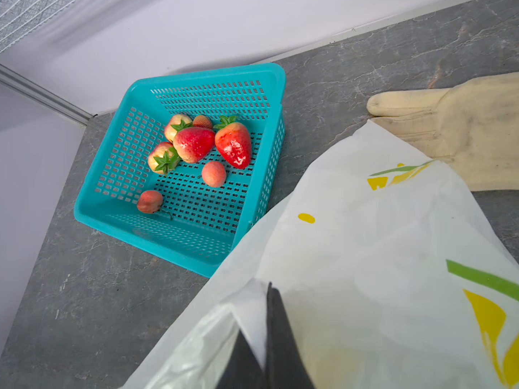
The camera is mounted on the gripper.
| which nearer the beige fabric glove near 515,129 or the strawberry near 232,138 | the beige fabric glove |
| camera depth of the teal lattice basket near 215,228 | 15.7 inches |
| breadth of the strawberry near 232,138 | 2.4 inches |
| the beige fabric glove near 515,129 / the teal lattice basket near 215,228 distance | 15.9 inches |
